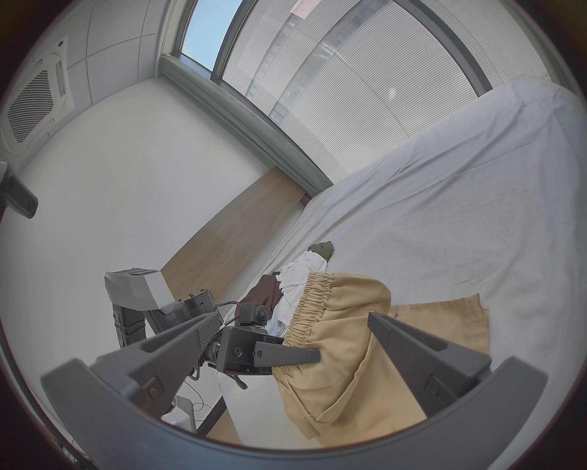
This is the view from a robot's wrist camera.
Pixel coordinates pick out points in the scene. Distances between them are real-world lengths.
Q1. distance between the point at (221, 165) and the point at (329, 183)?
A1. Around 3.1 ft.

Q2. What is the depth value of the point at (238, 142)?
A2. Around 4.5 ft.

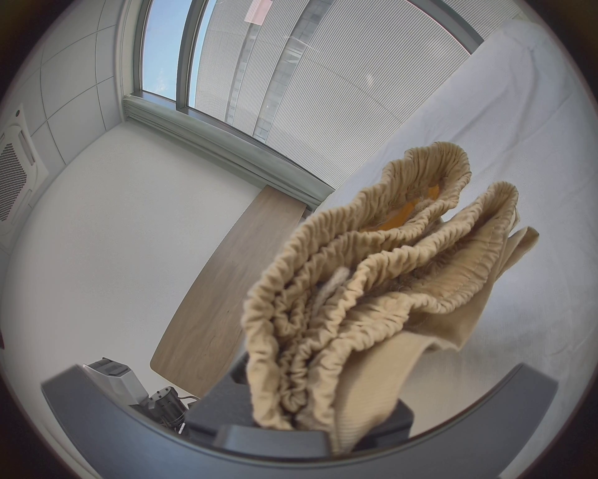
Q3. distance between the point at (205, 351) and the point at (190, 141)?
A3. Around 5.2 ft.

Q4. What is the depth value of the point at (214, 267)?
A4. Around 2.9 ft.

